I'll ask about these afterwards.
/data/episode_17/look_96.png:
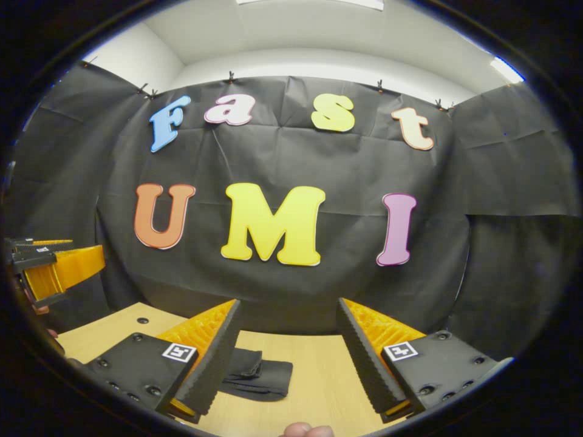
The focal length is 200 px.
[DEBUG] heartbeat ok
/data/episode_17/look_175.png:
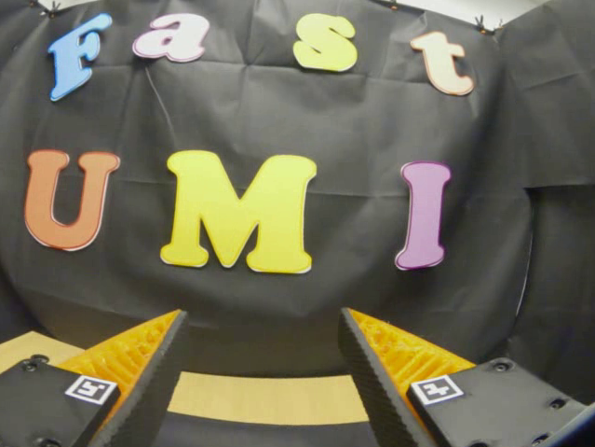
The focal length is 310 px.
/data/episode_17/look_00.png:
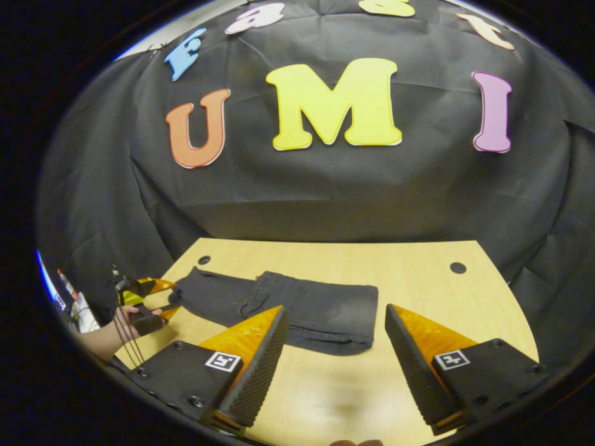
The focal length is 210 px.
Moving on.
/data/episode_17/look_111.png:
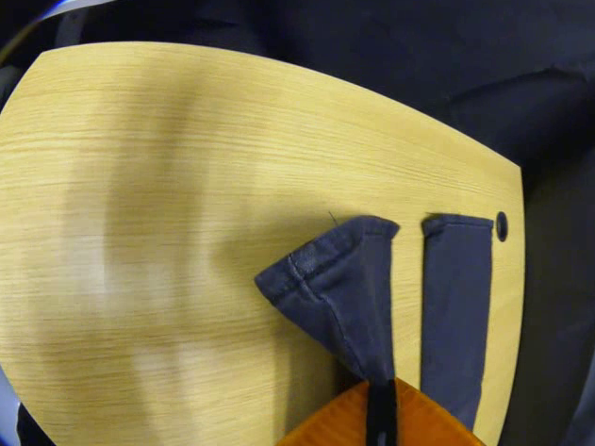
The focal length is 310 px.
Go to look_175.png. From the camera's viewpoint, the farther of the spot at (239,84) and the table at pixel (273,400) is the spot at (239,84).
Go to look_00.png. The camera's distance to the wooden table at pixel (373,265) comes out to 56.5 cm.
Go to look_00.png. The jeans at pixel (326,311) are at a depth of 42.3 cm.
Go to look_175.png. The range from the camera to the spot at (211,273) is 74.6 cm.
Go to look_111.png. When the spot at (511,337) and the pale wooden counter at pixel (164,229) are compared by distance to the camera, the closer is the pale wooden counter at pixel (164,229).
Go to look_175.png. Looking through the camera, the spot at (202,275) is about 73.9 cm away.
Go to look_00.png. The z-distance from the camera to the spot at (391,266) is 54.5 cm.
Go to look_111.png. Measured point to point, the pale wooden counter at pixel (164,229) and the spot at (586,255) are 60.7 cm apart.
